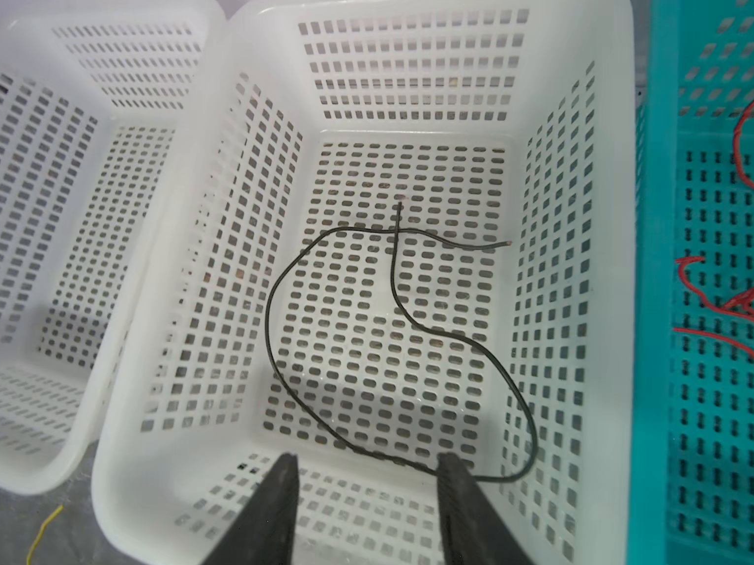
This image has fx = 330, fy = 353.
Would a move to the left bring the gripper in line with the teal basket at pixel [743, 489]? Write 1 for yes and 0 for no.

0

distance from fingertips to the white basket at pixel [465, 107], in inches?

~10.7 inches

How far forward of the tool tip is the teal basket at pixel [743, 489], along the tool axis, in inches?

~2.5 inches

